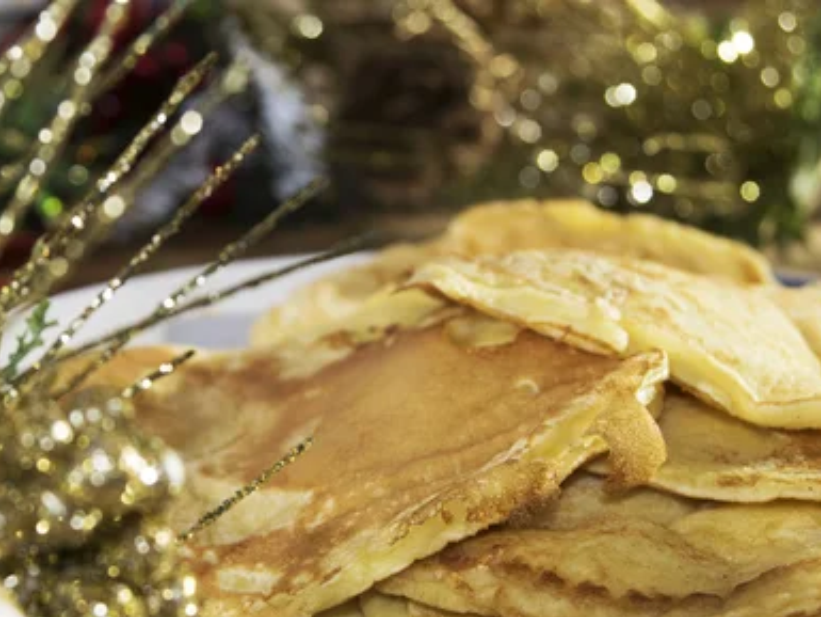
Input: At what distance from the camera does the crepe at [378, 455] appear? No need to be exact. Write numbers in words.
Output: Eighteen inches.
